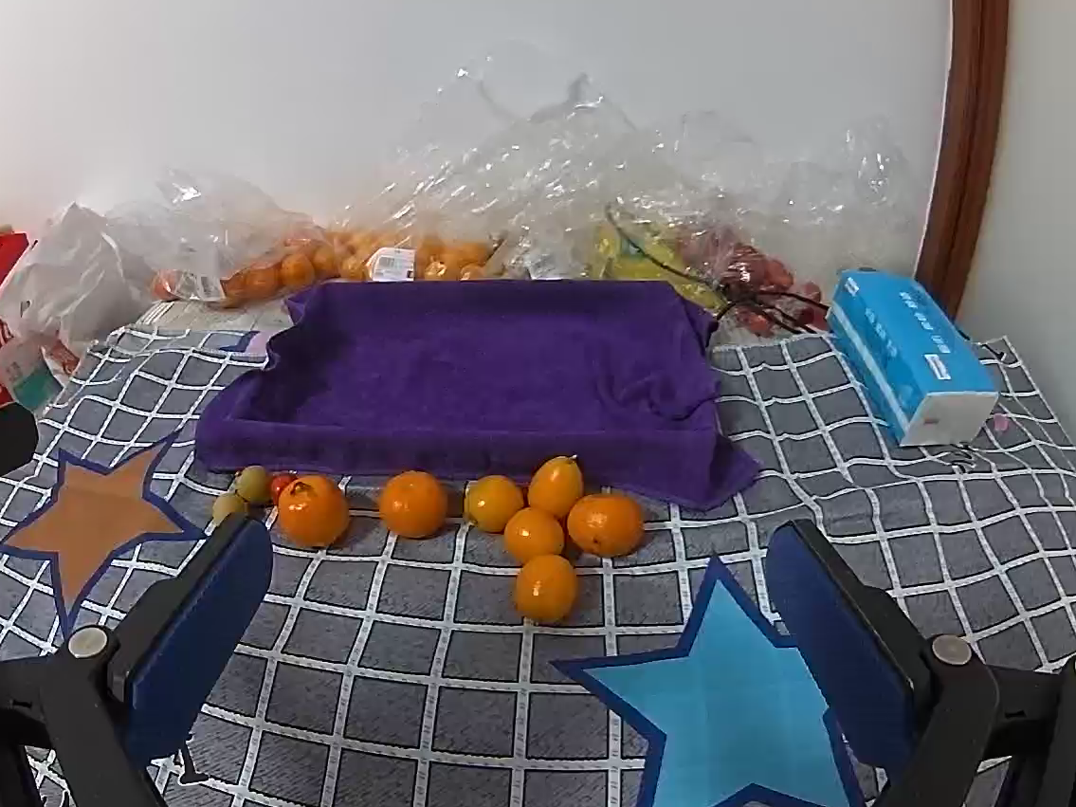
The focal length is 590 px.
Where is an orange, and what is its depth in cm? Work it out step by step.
Location: (410, 505)
Opposite edges: (378, 504), (446, 504)
Size in the image = 446 - 378 = 68 px
Actual size ~ 4.0 cm
Distance from the camera = focal length * actual size / size in the image = 590 * 4.0 / 68 = 34.7 cm
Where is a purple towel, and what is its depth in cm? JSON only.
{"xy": [384, 377], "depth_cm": 46.6}
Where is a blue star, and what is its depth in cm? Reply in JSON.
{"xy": [732, 711], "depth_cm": 22.7}
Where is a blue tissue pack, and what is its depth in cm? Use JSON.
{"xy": [926, 386], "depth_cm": 33.3}
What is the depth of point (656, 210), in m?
0.52
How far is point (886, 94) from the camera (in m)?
0.52
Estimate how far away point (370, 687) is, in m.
0.24
